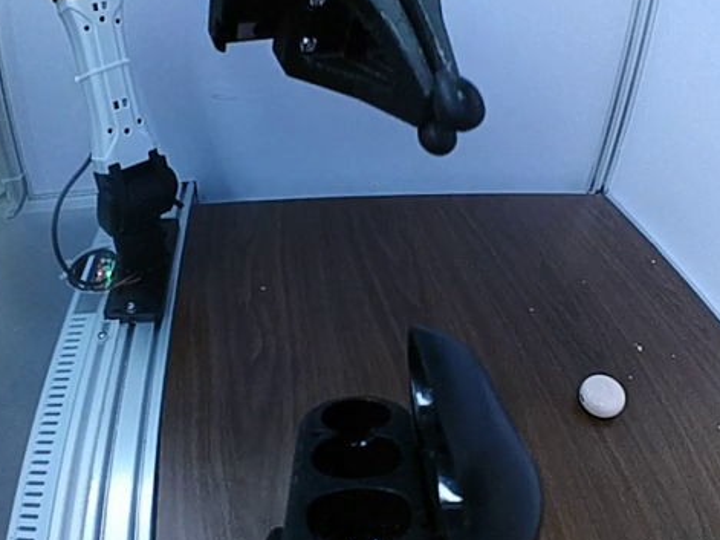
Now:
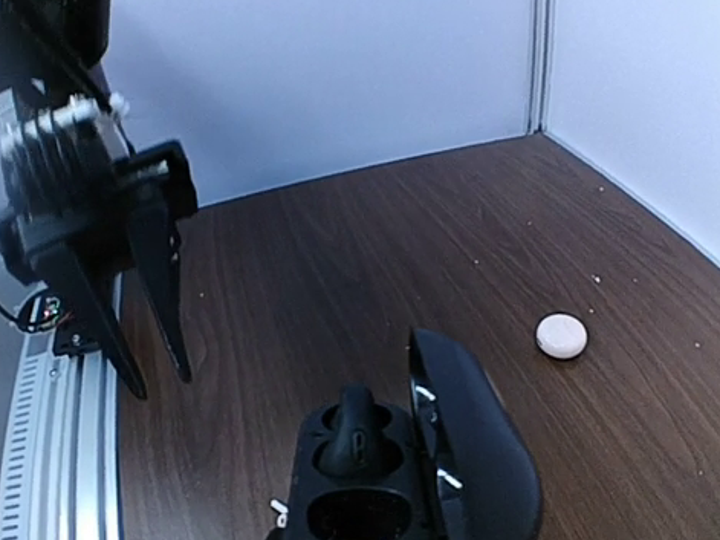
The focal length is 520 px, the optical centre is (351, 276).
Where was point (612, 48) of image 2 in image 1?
[689, 128]
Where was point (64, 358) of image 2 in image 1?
[115, 323]
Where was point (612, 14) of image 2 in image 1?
[696, 96]
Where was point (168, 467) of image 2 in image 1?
[212, 451]
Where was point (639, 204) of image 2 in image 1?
[686, 282]
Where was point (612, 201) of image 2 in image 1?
[661, 274]
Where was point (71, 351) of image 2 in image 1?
[123, 317]
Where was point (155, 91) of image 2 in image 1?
[247, 76]
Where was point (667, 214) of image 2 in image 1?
[710, 298]
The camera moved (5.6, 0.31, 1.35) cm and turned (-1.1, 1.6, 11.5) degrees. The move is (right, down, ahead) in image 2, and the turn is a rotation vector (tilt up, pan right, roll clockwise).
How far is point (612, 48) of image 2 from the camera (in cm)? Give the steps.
Same point in image 1: (689, 128)
Lens distortion: too large to triangulate
Depth: about 64.6 cm
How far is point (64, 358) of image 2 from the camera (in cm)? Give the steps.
Same point in image 1: (115, 323)
Lens distortion: too large to triangulate
Depth: about 50.5 cm
